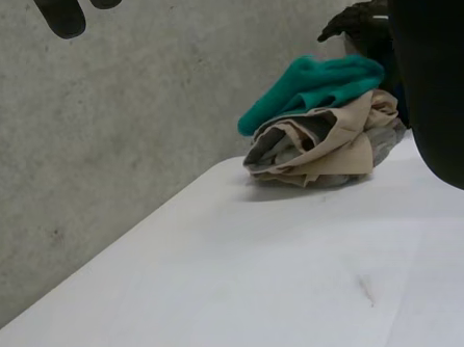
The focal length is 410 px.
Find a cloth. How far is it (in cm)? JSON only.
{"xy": [325, 147], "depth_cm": 58.5}
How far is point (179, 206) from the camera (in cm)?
81.2
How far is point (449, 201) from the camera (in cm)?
47.1
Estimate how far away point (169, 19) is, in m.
0.959
